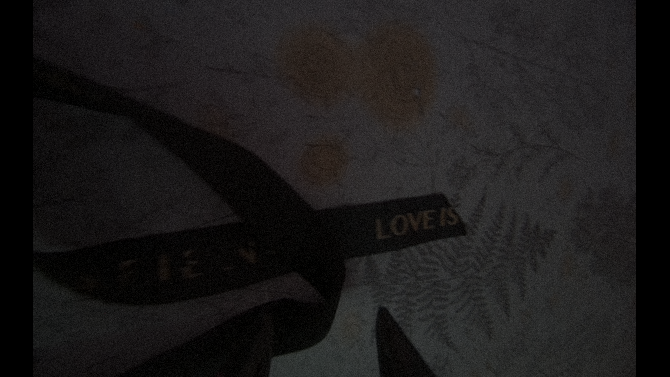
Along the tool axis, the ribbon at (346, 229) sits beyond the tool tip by 1.0 inches.
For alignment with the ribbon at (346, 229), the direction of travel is right.
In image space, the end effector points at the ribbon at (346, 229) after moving up.
